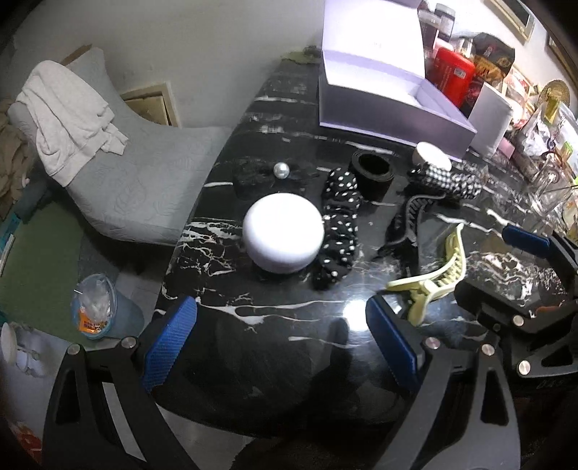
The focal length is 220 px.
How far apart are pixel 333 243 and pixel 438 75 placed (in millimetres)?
518

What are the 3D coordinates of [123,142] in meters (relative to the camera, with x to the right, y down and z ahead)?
(-0.540, -0.303, 0.573)

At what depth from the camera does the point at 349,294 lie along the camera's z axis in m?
0.142

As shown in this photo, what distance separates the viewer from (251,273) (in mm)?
149

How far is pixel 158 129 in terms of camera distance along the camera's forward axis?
0.693 metres

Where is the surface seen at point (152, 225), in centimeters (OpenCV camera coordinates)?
(-33.2, -1.7, 50.3)

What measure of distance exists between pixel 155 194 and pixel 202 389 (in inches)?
22.43

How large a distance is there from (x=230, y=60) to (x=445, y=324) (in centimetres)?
80.8

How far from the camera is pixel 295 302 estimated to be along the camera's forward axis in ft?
0.456

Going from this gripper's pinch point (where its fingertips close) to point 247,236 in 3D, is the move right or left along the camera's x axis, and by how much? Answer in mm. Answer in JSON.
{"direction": "left", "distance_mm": 20}

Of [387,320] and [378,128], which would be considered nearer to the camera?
[387,320]

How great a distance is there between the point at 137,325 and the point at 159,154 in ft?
2.191

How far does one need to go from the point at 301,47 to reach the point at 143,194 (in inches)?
24.93

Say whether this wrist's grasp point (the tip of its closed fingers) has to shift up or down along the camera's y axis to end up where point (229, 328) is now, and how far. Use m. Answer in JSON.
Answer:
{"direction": "down", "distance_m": 0.026}

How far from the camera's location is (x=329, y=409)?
0.101m

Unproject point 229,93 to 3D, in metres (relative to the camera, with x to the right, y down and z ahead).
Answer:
(-0.182, -0.483, 0.657)

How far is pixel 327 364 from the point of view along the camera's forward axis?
117 mm

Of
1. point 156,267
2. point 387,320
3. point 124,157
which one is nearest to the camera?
point 387,320

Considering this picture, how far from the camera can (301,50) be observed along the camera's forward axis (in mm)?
497

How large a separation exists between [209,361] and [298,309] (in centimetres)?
6.7

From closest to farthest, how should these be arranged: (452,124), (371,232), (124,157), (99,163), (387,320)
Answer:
(387,320) < (371,232) < (452,124) < (99,163) < (124,157)

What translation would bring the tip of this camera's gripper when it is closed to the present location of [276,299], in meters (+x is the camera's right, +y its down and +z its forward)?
(-0.003, 0.009, 0.009)

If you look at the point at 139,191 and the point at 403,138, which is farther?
the point at 139,191

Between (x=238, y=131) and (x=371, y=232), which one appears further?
(x=238, y=131)

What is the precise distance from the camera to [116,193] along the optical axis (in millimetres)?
517

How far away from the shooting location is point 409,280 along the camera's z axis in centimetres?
12.8

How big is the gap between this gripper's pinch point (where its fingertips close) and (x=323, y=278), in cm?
2.7
